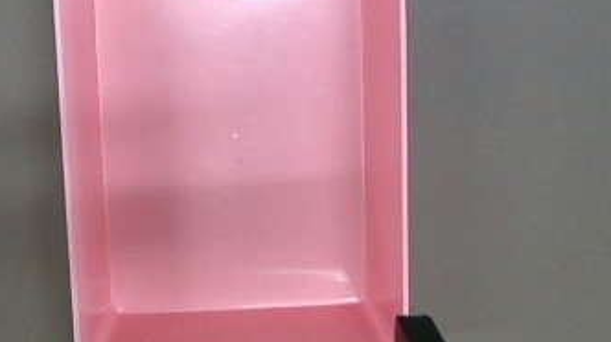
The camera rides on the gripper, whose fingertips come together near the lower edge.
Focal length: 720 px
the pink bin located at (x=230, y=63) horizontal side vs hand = Right.
